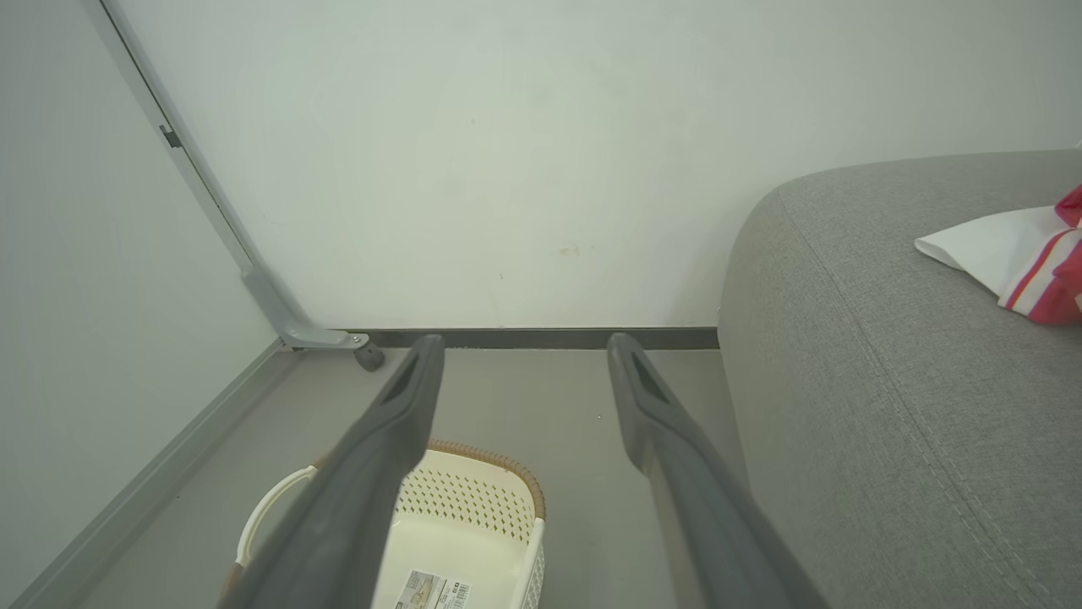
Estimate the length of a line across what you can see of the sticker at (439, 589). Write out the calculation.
Physical size ≈ 8.5 cm
Endpoints: (403, 589), (470, 589)
Apparent size = 470 - 403 = 67 px
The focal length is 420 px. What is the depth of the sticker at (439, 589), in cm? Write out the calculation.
Distance from the camera = focal length * physical size / apparent size = 420 * 8.5 / 67 = 53.3 cm
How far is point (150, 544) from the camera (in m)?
0.619
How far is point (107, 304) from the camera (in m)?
0.595
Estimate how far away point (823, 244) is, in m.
0.347
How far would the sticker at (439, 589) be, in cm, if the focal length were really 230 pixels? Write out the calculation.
Distance from the camera = focal length * physical size / apparent size = 230 * 8.5 / 67 = 29.2 cm
